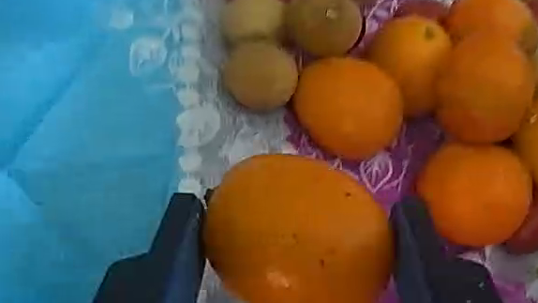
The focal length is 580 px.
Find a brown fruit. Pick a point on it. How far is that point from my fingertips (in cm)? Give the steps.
Where the fingertips would meet: at (287, 227), depth ~ 13.1 cm
Brown fruit: at (321, 19), depth ~ 20.0 cm
Forward = object depth - fingertip depth = 20.0 - 13.1 = 6.9 cm
Right of the fingertips ~ 1.2 cm
Down from the fingertips ~ -5.5 cm
Straight-line distance = sqrt(forward**2 + right**2 + down**2) = sqrt(6.9**2 + 1.2**2 + (-5.5)**2) = 8.9 cm
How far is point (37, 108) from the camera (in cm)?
16.7
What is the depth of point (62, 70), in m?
0.178
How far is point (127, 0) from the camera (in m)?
0.205
